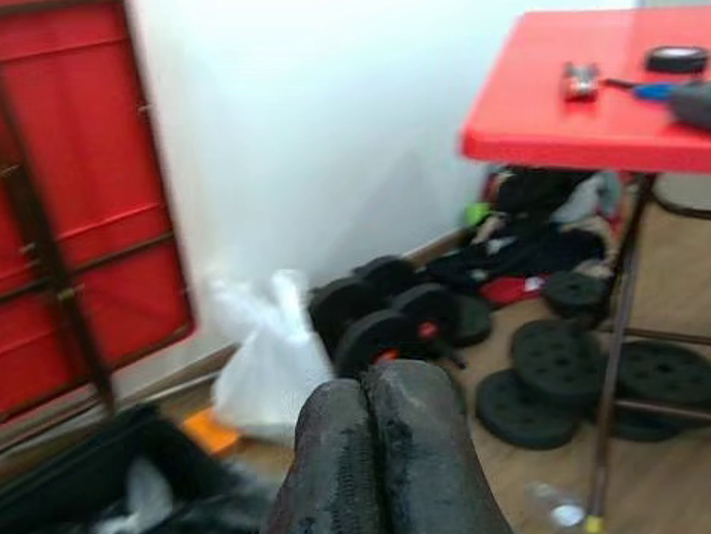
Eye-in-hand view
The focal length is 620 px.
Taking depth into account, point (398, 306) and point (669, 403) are 53.9 centimetres apart.
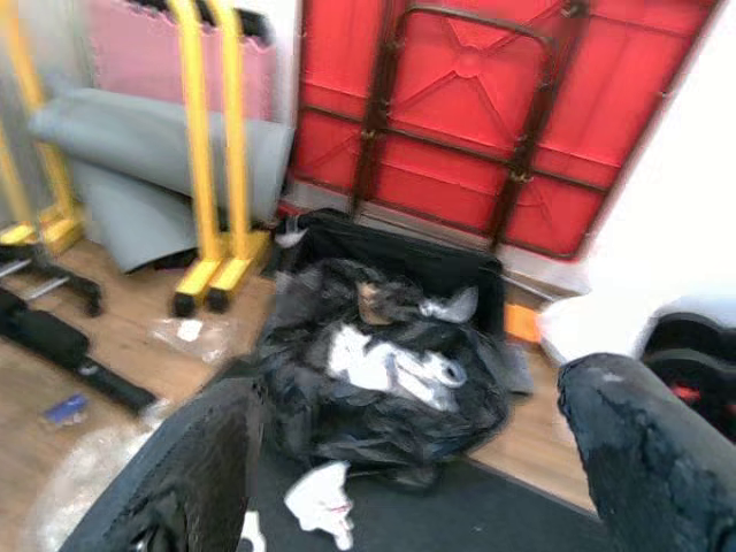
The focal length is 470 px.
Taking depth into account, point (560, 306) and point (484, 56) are 65.0 centimetres apart.
